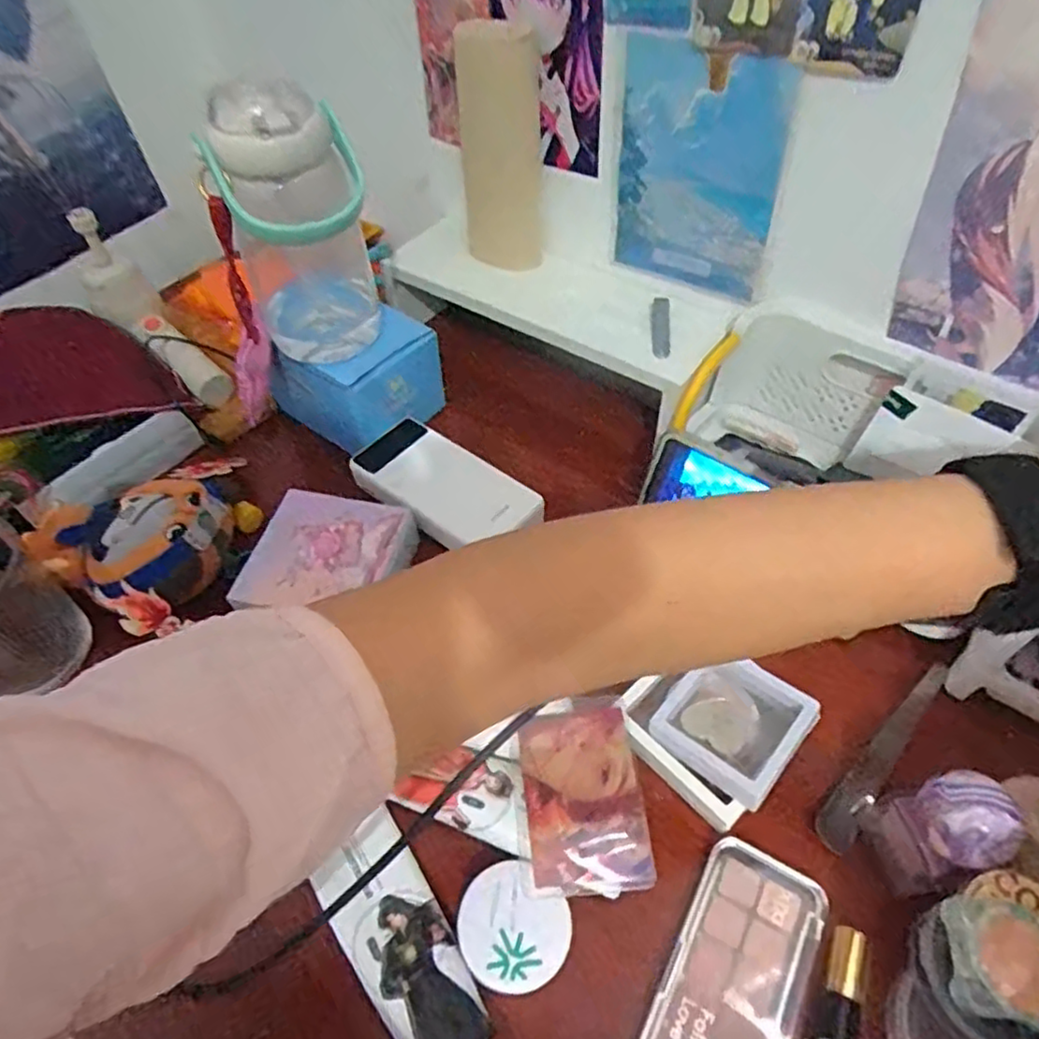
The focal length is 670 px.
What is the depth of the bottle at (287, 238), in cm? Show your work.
Opposite edges: (245, 82), (354, 356)
Physical size: about 19.1 cm
Size in pixels = sqrt((354 - 245)^2 + (356 - 82)^2) = 295 px
Distance from the camera = focal length * physical size / size in pixels = 670 * 19.1 / 295 = 43.4 cm
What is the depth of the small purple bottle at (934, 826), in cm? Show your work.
Opposite edges: (877, 859), (1021, 804)
Physical size: about 7.6 cm
Size in pixels = sqrt((1021 - 877)^2 + (859 - 804)^2) = 154 px
Distance from the camera = focal length * physical size / size in pixels = 670 * 7.6 / 154 = 33.1 cm
